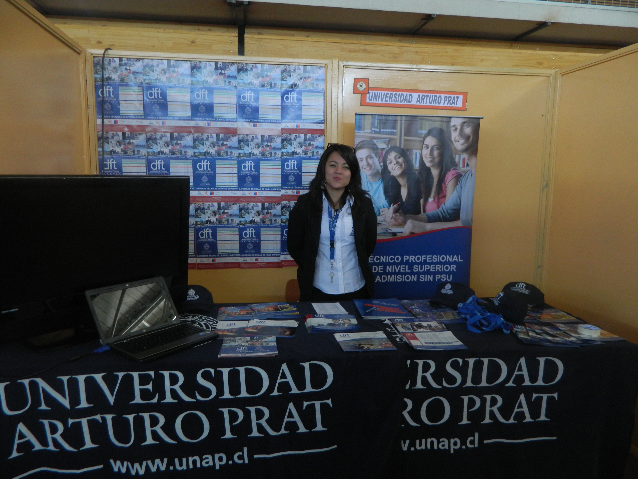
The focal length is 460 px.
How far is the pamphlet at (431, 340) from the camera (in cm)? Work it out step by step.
Edges: (402, 333), (466, 348)
Physical size ≈ 26.4 cm
Size in the image = √((466 - 402)² + (348 - 333)²) = 66 px
Depth = focal length × physical size / size in the image = 460 × 26.4 / 66 = 184.0 cm
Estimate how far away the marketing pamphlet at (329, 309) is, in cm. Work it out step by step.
Edges: (311, 303), (347, 313)
Physical size ≈ 18.9 cm
Size in the image = √((347 - 311)² + (313 - 303)²) = 37 px
Depth = focal length × physical size / size in the image = 460 × 18.9 / 37 = 235.0 cm
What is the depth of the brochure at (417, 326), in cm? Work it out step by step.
Edges: (395, 326), (443, 324)
Physical size ≈ 21.1 cm
Size in the image = √((443 - 395)² + (326 - 324)²) = 48 px
Depth = focal length × physical size / size in the image = 460 × 21.1 / 48 = 202.2 cm
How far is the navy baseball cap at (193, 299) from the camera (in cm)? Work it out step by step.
Edges: (178, 306), (213, 306)
Physical size ≈ 16.8 cm
Size in the image = 213 - 178 = 35 px
Depth = focal length × physical size / size in the image = 460 × 16.8 / 35 = 220.8 cm
